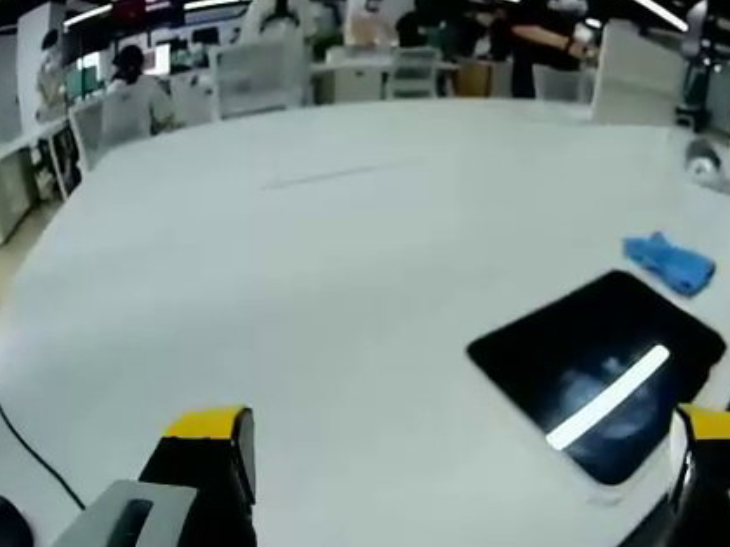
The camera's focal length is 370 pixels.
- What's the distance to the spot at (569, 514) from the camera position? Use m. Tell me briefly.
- 0.158 m or so.
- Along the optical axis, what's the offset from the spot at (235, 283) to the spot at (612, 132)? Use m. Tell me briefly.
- 0.584 m behind.
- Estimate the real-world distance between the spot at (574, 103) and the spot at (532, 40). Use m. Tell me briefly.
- Straight line: 0.381 m.
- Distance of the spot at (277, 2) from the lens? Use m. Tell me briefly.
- Around 1.952 m.
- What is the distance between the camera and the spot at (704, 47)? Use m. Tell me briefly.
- Close to 1.041 m.
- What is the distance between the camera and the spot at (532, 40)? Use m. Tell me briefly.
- 1.377 m.
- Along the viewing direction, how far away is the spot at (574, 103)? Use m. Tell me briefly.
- It's roughly 1.449 m from the lens.
